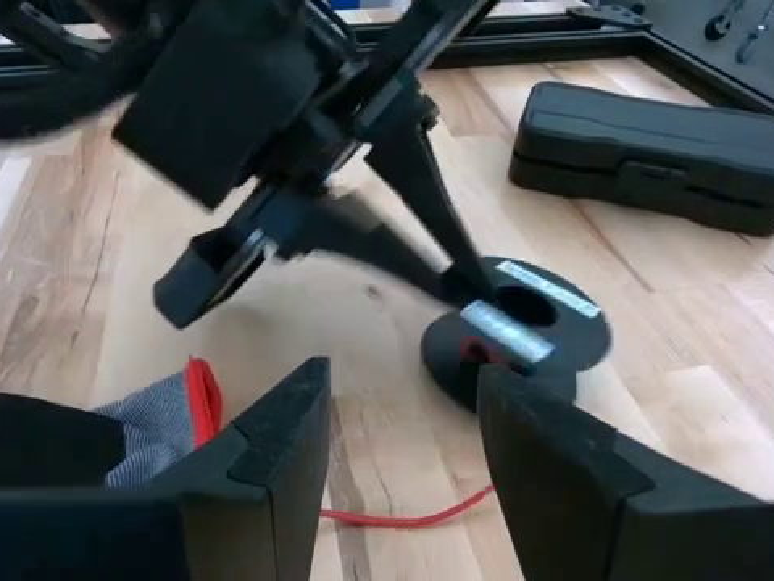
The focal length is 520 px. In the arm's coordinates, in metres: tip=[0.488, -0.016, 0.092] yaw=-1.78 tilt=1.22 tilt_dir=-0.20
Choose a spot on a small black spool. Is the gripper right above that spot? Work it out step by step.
Small black spool: pixel (544, 300)
Where the gripper would land: (398, 563)
Error right in the picture ≈ 0.061 m
Error up in the picture ≈ 0.083 m
Picture right, in the arm's axes = (cos(yaw), sin(yaw)) = (cos(-1.78), sin(-1.78)) = (-0.208, -0.978)
Picture up, in the arm's axes = (-sin(yaw), cos(yaw)) = (0.978, -0.208)
Move = error right · picture right + error up · picture up = 0.061 · (-0.208, -0.978) + 0.083 · (0.978, -0.208) = (0.068, -0.077) m
Target = tip + move = (0.488, -0.016) + (0.068, -0.077) = (0.556, -0.093) m
Length of the move = √(0.068² + (-0.077)²) = 0.103 m
Lined up (within 0.02 m)? 0.103 ≥ 0.02, so no
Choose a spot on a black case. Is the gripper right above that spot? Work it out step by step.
Black case: pixel (705, 163)
Where the gripper would land: (398, 563)
Error right in the picture ≈ 0.177 m
Error up in the picture ≈ 0.191 m
Picture right, in the arm's axes = (cos(yaw), sin(yaw)) = (cos(-1.78), sin(-1.78)) = (-0.208, -0.978)
Picture up, in the arm's axes = (-sin(yaw), cos(yaw)) = (0.978, -0.208)
Move = error right · picture right + error up · picture up = 0.177 · (-0.208, -0.978) + 0.191 · (0.978, -0.208) = (0.150, -0.213) m
Target = tip + move = (0.488, -0.016) + (0.150, -0.213) = (0.638, -0.229) m
Length of the move = √(0.150² + (-0.213)²) = 0.261 m
Lined up (within 0.02 m)? 0.261 ≥ 0.02, so no
